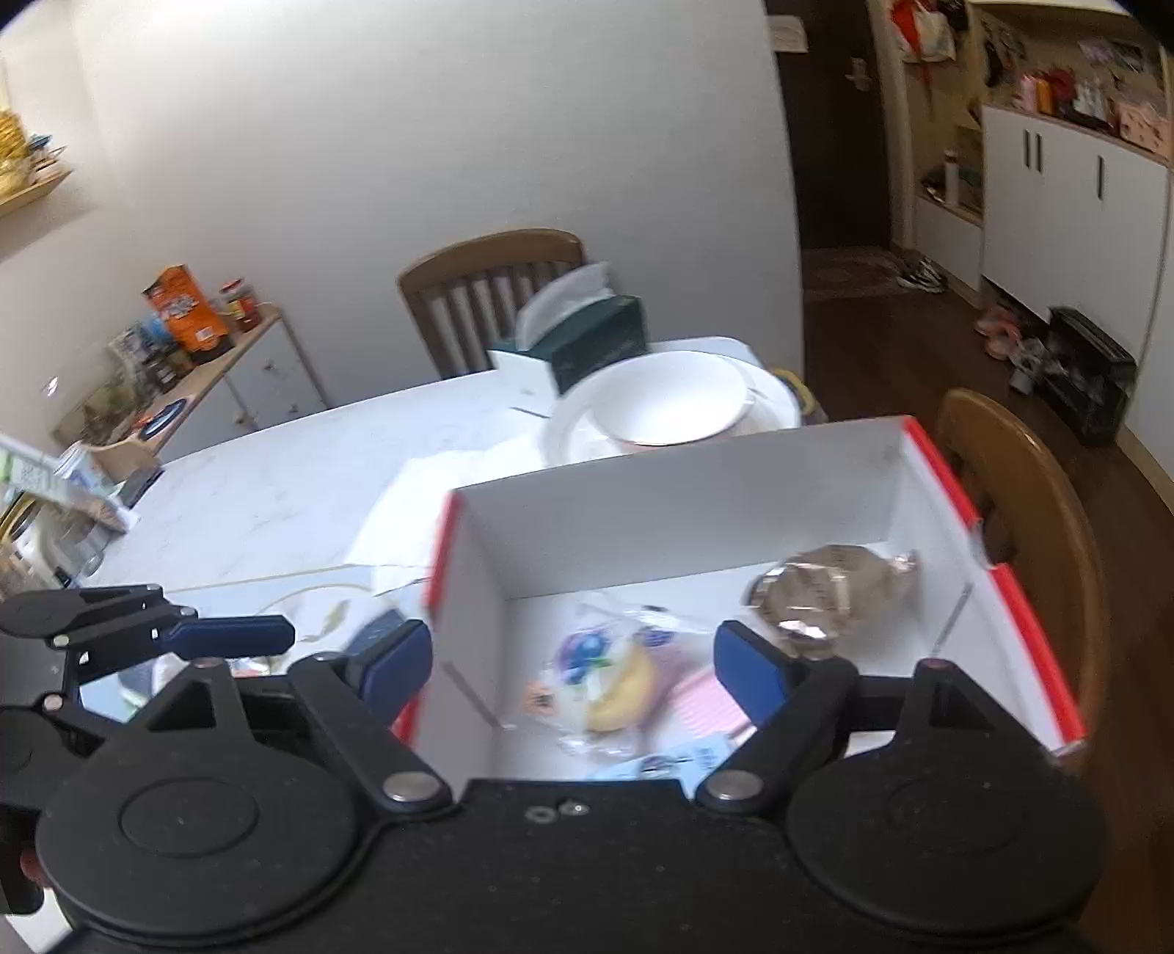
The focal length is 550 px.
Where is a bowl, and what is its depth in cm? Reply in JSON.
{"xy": [662, 398], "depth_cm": 41.1}
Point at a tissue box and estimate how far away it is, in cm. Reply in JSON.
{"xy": [605, 332], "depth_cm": 53.5}
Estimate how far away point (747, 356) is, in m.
0.56
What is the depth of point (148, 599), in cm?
17.5
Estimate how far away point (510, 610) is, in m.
0.38
